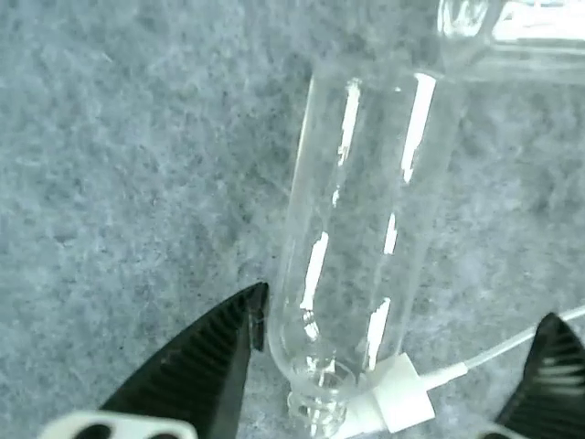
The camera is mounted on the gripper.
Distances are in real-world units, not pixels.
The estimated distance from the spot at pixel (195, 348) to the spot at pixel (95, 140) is 7 cm.
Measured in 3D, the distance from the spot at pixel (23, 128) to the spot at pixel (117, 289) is 6 cm.
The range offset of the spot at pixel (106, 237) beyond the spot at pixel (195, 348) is 4 cm.
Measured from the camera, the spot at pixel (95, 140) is 13 cm away.
